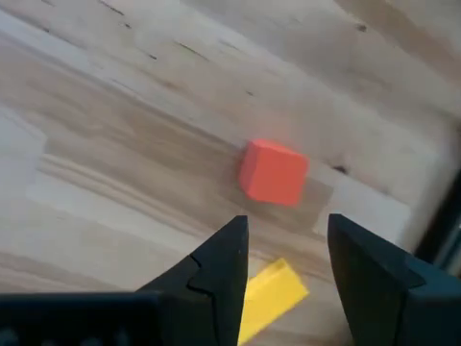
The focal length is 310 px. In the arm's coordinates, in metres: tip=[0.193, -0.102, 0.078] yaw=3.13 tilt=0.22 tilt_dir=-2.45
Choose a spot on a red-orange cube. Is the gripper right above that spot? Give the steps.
Red-orange cube: at (275, 173)
Where the gripper would land: (262, 182)
Offset right in the image ≈ 0.008 m
Offset up in the image ≈ 0.004 m
Image right, in the arm's axes = (cos(yaw), sin(yaw)) = (cos(3.13), sin(3.13)) = (-1.000, 0.012)
Image up, in the arm's axes = (-sin(yaw), cos(yaw)) = (-0.012, -1.000)
Move = offset right × image right + offset up × image up = 0.008 × (-1.000, 0.012) + 0.004 × (-0.012, -1.000) = (-0.008, -0.004) m
Goal = tip + move = (0.193, -0.102) + (-0.008, -0.004) = (0.185, -0.106) m
Distance to move = √((-0.008)² + (-0.004)²) = 0.009 m
Lined up (within 0.02 m)? 0.009 < 0.02, so yes
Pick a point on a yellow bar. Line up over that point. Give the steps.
Yellow bar: at (266, 289)
Where the gripper would land: (262, 182)
Offset right in the image ≈ 0.006 m
Offset up in the image ≈ -0.077 m
Image right, in the arm's axes = (cos(yaw), sin(yaw)) = (cos(3.13), sin(3.13)) = (-1.000, 0.012)
Image up, in the arm's axes = (-sin(yaw), cos(yaw)) = (-0.012, -1.000)
Move = offset right × image right + offset up × image up = 0.006 × (-1.000, 0.012) + (-0.077) × (-0.012, -1.000) = (-0.005, 0.077) m
Goal = tip + move = (0.193, -0.102) + (-0.005, 0.077) = (0.188, -0.025) m
Distance to move = √((-0.005)² + 0.077²) = 0.077 m
Lined up before moving (within 0.02 m)? 0.077 ≥ 0.02, so no
